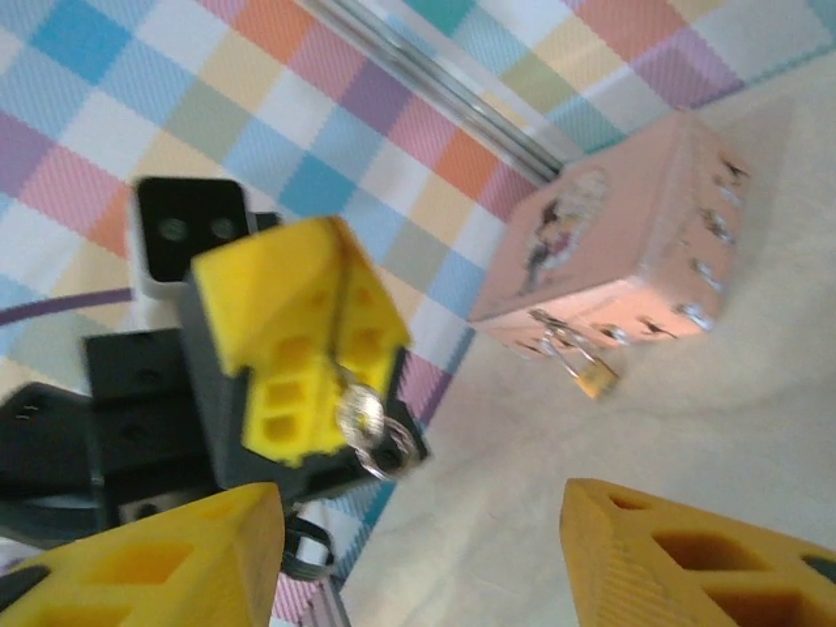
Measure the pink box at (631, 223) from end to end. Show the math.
Physical size ≈ 20.4 cm
Endpoints: (585, 336), (678, 111)
Apparent size = √((678 − 585)² + (336 − 111)²) = 243 px
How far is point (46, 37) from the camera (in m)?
0.64
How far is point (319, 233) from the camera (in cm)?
12.0
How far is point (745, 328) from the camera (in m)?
0.37
